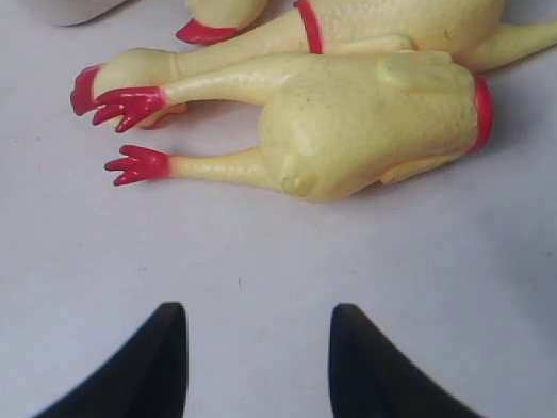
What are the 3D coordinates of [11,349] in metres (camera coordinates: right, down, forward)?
(-0.169, 0.089, 0.329)

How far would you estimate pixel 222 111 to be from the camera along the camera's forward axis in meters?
0.365

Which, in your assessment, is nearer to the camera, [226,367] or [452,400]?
[452,400]

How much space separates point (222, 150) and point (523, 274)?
20.1 centimetres

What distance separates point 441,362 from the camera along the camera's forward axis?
0.306m

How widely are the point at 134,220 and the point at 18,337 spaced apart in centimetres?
10.3

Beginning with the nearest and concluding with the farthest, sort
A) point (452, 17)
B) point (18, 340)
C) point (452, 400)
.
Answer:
point (452, 400)
point (452, 17)
point (18, 340)

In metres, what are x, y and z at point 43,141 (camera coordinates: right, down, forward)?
(-0.169, -0.049, 0.371)

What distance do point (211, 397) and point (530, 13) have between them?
1.071 feet

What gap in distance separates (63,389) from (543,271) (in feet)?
0.967

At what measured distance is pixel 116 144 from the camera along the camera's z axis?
365mm

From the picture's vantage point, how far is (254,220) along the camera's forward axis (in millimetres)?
340

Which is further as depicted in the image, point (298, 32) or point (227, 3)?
point (227, 3)

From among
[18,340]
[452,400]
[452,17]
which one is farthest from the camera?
[18,340]

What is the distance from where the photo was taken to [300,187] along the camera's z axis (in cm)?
27.2

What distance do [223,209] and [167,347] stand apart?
0.250 m

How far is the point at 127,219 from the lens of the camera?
34.8 centimetres

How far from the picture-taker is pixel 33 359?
32.6cm

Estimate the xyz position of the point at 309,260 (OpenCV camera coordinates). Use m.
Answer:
(0.019, 0.032, 0.330)

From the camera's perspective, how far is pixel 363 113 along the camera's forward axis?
0.268 metres

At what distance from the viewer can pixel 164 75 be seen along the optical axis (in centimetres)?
32.5

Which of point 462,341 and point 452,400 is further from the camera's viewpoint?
point 462,341

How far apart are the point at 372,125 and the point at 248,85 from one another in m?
0.077
